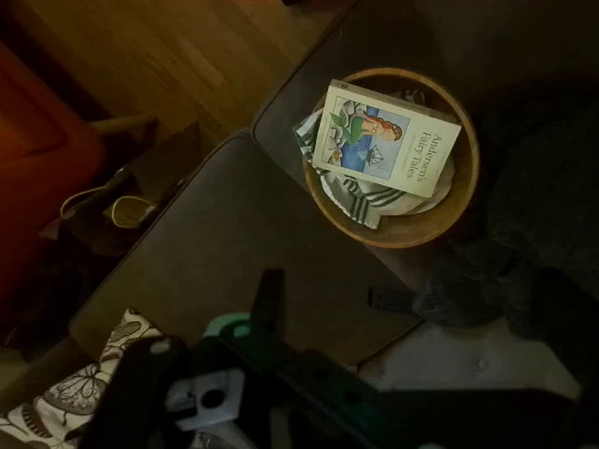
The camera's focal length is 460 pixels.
ok so pixel (199, 405) and pixel (132, 96), which one is further away from the camera in this shot -> pixel (132, 96)
What's the range from the camera to pixel (77, 195) in metres? -> 1.144
i need the depth for pixel (232, 42)
Use metres. -> 1.236
From the camera, how far is pixel (318, 318) in metres? -> 0.976
What distance separates pixel (400, 52) from the camera in metres? -> 0.593
